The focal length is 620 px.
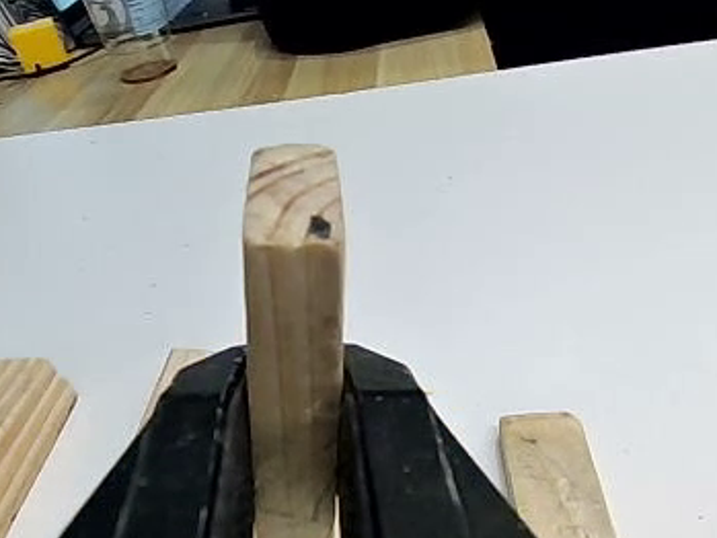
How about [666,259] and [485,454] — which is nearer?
[485,454]

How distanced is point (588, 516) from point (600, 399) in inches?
2.10

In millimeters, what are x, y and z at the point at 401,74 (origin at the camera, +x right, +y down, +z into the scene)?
(33, -156, 541)

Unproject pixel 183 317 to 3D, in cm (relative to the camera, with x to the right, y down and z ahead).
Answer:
(-7.8, 2.1, 27.2)

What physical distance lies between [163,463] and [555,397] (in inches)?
6.87

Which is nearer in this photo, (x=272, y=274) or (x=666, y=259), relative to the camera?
(x=272, y=274)

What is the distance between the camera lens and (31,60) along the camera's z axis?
0.708 meters

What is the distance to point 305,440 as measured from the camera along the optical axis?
8.2 cm

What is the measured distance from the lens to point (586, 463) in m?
0.181

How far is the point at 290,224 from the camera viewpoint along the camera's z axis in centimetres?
7.6

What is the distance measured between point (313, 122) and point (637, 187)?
0.199 metres

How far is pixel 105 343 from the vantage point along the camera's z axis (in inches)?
10.32

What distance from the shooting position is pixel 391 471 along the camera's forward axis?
0.215 feet

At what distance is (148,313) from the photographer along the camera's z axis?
0.277 meters

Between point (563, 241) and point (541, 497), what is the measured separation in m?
0.140

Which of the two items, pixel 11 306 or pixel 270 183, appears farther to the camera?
pixel 11 306

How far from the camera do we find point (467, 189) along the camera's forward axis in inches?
13.00

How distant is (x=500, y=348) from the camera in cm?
23.6

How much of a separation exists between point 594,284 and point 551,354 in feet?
0.147

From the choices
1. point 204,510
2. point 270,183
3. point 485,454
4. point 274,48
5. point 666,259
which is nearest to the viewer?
point 204,510

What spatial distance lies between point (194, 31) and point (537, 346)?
617 mm

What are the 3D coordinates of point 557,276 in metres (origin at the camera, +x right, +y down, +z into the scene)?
(0.080, 0.004, 0.267)

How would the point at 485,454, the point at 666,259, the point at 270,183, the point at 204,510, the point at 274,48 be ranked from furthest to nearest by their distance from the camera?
the point at 274,48
the point at 666,259
the point at 485,454
the point at 270,183
the point at 204,510
